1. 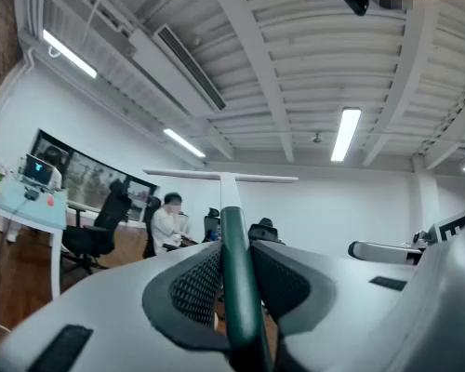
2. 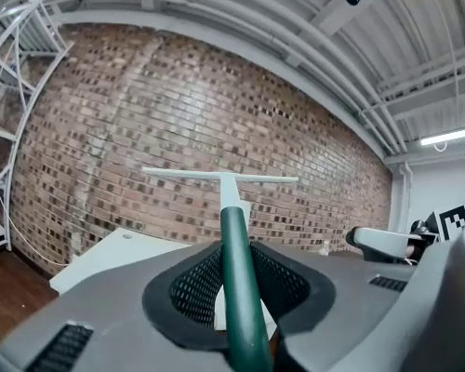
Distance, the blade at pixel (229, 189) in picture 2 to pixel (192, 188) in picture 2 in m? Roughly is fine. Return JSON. {"estimate_m": 0.8}
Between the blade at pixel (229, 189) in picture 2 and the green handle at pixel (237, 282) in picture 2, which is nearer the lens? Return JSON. {"estimate": "green handle"}
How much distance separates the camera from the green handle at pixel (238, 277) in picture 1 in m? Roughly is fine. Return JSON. {"estimate_m": 0.1}
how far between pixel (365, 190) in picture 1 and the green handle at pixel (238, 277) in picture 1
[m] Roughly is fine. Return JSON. {"estimate_m": 3.5}
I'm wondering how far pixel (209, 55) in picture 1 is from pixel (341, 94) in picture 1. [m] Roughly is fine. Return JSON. {"estimate_m": 1.9}
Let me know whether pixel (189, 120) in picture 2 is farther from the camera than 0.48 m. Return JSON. {"estimate": true}
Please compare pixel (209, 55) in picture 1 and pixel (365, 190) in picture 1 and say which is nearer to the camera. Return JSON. {"estimate": "pixel (209, 55) in picture 1"}
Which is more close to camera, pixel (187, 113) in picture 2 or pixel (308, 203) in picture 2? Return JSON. {"estimate": "pixel (187, 113) in picture 2"}
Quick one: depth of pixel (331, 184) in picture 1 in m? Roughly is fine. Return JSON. {"estimate_m": 2.6}
